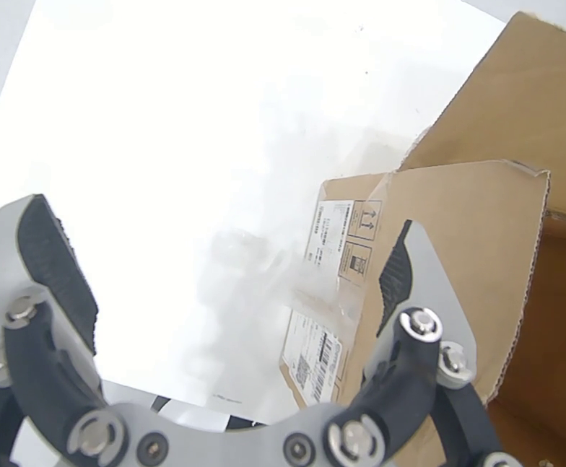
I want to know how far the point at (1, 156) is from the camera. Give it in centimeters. About 34 cm.
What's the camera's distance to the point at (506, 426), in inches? About 17 in.
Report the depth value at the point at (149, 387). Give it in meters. About 0.40 m.
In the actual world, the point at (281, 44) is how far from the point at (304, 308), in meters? About 0.31 m.
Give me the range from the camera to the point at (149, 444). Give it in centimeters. About 6 cm.
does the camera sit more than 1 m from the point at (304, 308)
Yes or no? No.
